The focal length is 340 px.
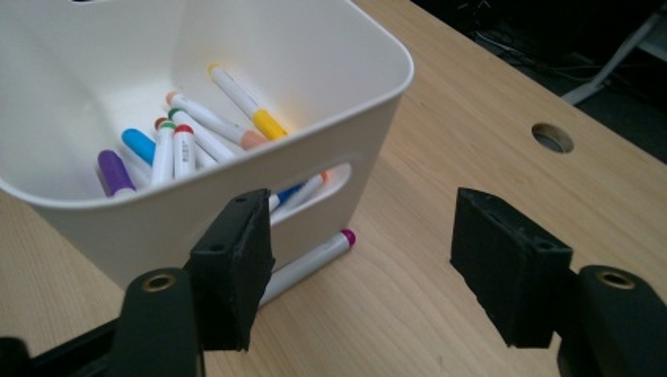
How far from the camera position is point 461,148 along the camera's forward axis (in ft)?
1.17

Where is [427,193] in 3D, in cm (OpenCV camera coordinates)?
(8.7, 0.5, 31.5)

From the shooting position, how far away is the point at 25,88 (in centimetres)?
23.1

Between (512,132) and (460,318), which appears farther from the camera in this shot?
(512,132)

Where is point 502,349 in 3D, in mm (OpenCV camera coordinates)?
(120, 114, 241)

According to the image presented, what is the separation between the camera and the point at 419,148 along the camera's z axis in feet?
1.15

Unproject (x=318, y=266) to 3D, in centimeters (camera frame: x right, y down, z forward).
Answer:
(-1.0, 5.6, 24.8)

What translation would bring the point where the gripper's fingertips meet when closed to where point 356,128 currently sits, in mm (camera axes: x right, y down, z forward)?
(2, -33, 40)

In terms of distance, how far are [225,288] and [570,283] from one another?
0.07 m

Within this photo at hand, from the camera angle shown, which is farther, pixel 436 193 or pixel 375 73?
pixel 436 193

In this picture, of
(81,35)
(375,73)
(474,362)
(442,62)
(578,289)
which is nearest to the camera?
(578,289)

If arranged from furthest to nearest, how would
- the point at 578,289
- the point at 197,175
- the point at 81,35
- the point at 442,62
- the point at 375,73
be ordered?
the point at 442,62, the point at 81,35, the point at 375,73, the point at 197,175, the point at 578,289

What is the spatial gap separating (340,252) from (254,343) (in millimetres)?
85

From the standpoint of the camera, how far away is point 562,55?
1.66 metres

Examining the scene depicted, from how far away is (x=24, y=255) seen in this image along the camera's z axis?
232mm

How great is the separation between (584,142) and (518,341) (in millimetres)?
417

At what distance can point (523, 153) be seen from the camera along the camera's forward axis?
1.206 feet

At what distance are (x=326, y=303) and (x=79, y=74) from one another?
0.934 ft

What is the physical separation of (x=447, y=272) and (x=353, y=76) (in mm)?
167

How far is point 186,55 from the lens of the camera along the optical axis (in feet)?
1.11

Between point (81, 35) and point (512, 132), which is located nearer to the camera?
point (81, 35)

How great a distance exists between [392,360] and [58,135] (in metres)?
0.29

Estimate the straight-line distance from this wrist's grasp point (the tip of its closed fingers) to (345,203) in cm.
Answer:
10.8

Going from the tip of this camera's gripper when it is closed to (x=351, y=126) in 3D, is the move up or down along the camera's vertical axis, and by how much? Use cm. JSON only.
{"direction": "up", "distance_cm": 3.4}

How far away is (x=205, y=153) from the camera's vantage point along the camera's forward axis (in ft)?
0.93

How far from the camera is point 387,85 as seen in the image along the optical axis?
196 mm

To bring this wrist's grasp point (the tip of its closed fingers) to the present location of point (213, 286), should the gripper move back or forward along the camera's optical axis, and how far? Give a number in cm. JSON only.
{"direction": "back", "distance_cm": 4.5}
